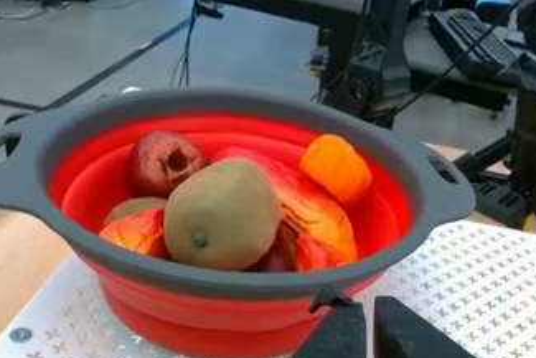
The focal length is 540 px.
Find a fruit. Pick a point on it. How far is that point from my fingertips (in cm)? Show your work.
Where the fingertips would meet: at (364, 315), depth: about 11.0 cm
Fruit: at (223, 207), depth: about 22.0 cm
Ahead = object depth - fingertip depth = 22.0 - 11.0 = 11.0 cm
Right of the fingertips: about -4.8 cm
Down from the fingertips: about -2.5 cm
Distance = sqrt(ahead^2 + right^2 + down^2) = sqrt(11.0^2 + (-4.8)^2 + (-2.5)^2) = 12.3 cm
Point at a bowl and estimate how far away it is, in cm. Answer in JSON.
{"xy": [213, 314], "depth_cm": 21.5}
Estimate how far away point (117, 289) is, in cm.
22.3
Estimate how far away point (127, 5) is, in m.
4.49
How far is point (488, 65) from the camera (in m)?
1.01
